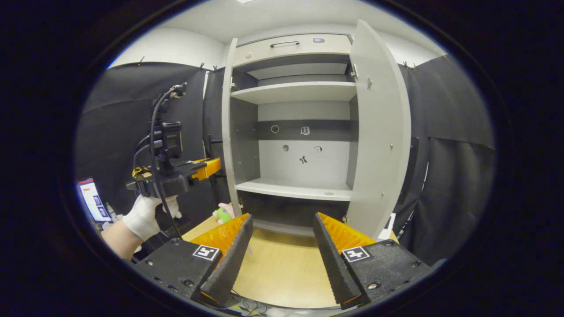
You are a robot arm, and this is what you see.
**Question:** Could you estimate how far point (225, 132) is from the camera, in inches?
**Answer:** approx. 20.2 in

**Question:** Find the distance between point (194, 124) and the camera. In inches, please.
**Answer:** approx. 38.4 in

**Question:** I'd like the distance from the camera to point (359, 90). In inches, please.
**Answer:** approx. 12.9 in

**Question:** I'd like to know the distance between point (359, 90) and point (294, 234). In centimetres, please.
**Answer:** approx. 73.9 cm

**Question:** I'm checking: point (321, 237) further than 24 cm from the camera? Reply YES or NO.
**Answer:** NO

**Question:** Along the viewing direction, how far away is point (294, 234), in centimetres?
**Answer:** approx. 62.4 cm

